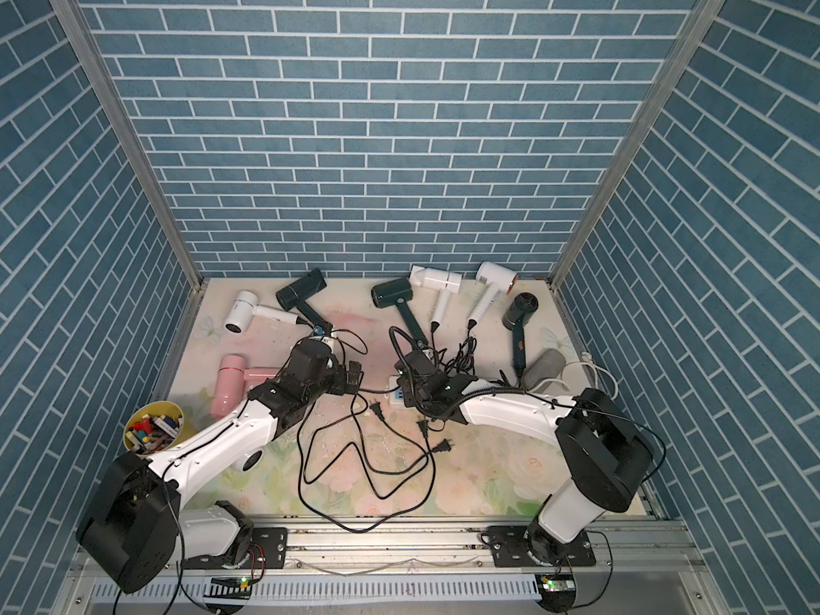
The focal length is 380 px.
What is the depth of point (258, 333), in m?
1.099
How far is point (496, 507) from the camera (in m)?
0.808
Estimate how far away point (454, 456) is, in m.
0.880
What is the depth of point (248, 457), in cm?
80.6
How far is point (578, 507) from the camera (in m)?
0.552
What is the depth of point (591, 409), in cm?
48.8
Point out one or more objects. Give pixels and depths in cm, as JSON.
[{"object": "dark teal round hair dryer", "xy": [523, 304], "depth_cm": 102.7}]
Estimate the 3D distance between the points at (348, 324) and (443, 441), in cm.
42.6
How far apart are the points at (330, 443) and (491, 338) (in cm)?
54.3
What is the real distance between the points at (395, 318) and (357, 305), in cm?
12.4
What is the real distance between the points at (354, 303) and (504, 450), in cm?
57.5
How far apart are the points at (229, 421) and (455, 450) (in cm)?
56.3
